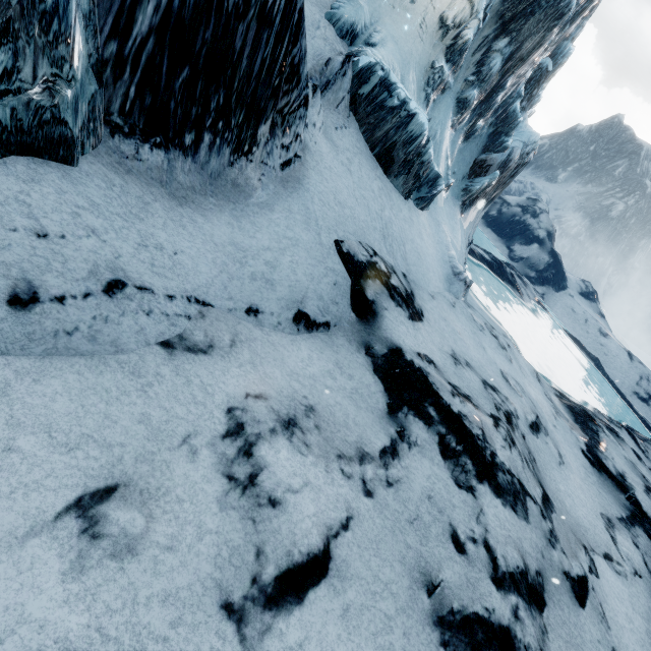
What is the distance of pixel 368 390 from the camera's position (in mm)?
4539

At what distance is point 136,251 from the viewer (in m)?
3.15

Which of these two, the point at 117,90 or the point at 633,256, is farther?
the point at 633,256

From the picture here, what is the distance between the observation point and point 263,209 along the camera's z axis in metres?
4.79

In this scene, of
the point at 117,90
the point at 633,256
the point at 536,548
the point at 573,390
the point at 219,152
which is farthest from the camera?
the point at 633,256

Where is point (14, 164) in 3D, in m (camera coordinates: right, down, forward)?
(-2.40, -1.24, 2.51)

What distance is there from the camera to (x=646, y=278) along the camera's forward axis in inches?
2987

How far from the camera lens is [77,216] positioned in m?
2.79

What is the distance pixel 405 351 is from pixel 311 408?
2.37m

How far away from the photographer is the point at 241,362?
3.52m

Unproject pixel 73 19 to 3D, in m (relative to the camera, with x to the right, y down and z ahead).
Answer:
(-1.82, -2.21, 2.35)

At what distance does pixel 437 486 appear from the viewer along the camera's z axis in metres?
4.04

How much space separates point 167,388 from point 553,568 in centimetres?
580

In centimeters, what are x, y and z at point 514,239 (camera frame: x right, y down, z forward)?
(2197, -1001, 3791)

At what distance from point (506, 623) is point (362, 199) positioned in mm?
7217

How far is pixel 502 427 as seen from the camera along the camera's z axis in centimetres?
584

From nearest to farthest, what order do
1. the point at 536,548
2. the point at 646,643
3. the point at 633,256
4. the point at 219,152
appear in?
the point at 219,152
the point at 536,548
the point at 646,643
the point at 633,256

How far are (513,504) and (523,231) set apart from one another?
41.2 m

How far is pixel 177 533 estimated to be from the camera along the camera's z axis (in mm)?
2270

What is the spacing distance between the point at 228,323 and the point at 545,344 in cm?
2283

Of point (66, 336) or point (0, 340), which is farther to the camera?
point (66, 336)

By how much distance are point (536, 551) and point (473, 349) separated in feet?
15.8

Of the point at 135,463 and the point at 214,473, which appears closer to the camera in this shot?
the point at 135,463
